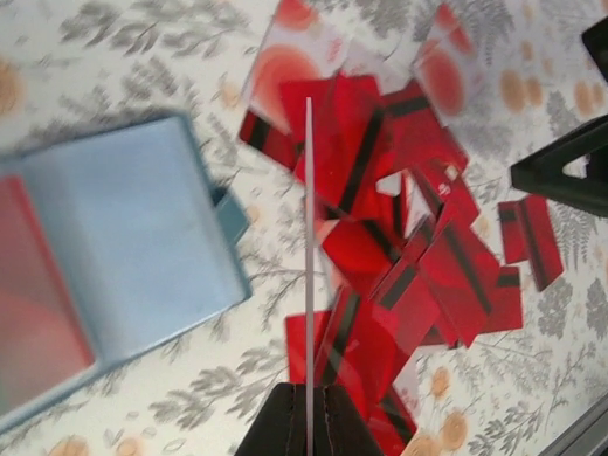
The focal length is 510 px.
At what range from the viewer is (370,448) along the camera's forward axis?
2.61 inches

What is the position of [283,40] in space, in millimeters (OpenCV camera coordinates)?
(-12, -113, 306)

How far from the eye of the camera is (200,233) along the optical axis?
243mm

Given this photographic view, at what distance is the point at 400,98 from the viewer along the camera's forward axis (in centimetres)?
36.4

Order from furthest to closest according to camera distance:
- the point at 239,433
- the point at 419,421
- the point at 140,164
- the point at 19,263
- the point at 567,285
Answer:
the point at 567,285 > the point at 419,421 > the point at 239,433 > the point at 140,164 > the point at 19,263

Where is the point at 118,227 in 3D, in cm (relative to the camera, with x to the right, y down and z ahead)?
(-8.2, 0.0, 22.2)

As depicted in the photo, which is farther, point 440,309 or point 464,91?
point 464,91

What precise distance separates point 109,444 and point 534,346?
0.366 m

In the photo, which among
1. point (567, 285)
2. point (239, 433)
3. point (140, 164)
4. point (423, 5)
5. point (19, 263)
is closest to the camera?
point (19, 263)

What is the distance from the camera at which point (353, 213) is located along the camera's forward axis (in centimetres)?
32.3

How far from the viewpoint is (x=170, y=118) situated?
0.243 meters

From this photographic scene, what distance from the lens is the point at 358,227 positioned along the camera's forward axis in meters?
0.325

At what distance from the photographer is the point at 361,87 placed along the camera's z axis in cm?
33.9

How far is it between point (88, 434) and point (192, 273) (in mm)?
83

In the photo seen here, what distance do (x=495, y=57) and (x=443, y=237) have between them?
0.189m

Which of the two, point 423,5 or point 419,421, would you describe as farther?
point 423,5

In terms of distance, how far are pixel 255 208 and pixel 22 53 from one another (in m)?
0.133

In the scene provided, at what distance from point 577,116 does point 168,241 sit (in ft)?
1.588

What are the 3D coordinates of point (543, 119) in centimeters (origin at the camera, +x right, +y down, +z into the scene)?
(23.4, -10.6, 49.4)

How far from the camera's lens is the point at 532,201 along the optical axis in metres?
0.465

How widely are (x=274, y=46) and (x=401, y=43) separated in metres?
0.120

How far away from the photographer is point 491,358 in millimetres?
406

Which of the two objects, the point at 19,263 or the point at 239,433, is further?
the point at 239,433
